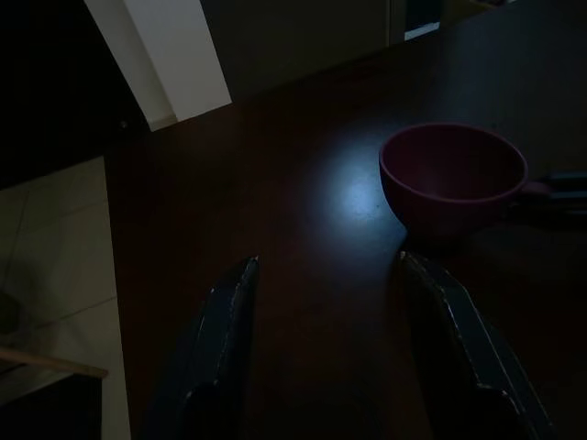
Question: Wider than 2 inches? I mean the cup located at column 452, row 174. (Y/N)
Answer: Y

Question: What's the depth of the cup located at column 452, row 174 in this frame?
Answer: ~11.7 inches

